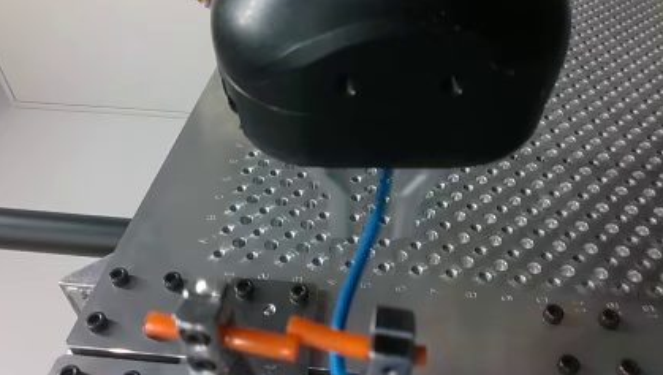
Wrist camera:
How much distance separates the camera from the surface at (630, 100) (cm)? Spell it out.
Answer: forty-four centimetres
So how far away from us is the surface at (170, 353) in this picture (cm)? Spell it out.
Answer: twenty-four centimetres
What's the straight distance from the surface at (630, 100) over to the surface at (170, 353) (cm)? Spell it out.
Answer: forty-four centimetres
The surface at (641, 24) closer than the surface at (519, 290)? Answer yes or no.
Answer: no
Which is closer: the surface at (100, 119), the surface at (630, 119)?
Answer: the surface at (630, 119)
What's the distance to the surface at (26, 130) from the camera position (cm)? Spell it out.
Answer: one hundred sixty-two centimetres
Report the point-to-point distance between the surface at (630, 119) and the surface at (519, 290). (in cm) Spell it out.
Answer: twenty-four centimetres
